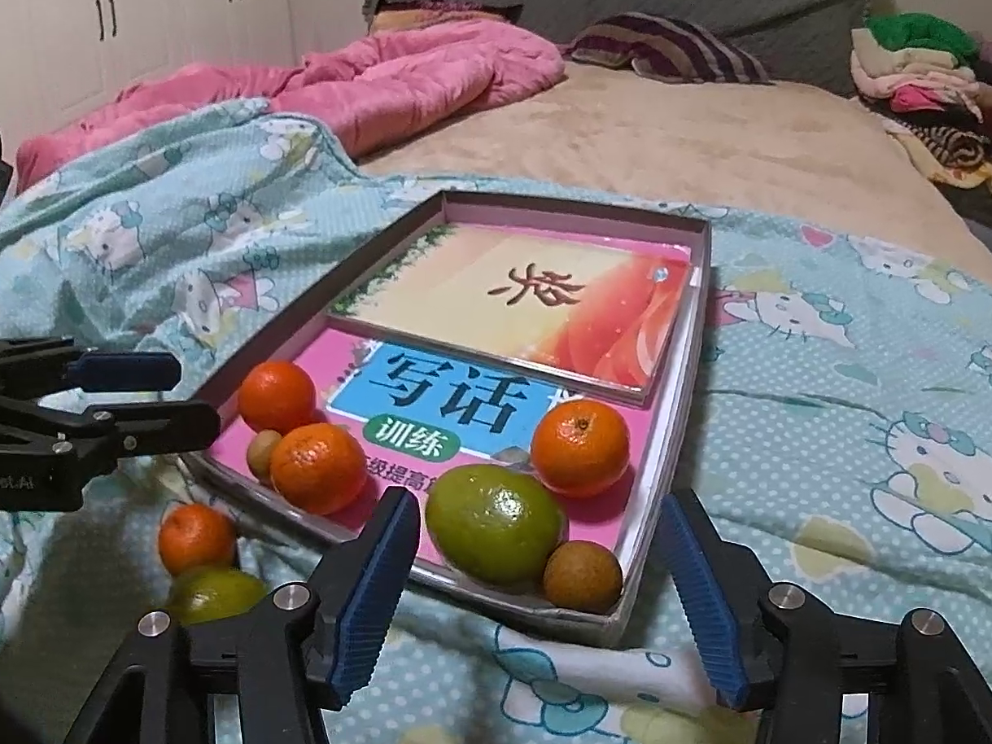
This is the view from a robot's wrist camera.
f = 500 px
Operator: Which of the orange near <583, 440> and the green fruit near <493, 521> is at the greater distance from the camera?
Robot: the orange
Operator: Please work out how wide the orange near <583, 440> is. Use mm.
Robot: Best guess: 38 mm.
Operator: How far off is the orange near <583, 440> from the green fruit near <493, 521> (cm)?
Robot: approx 4.8 cm
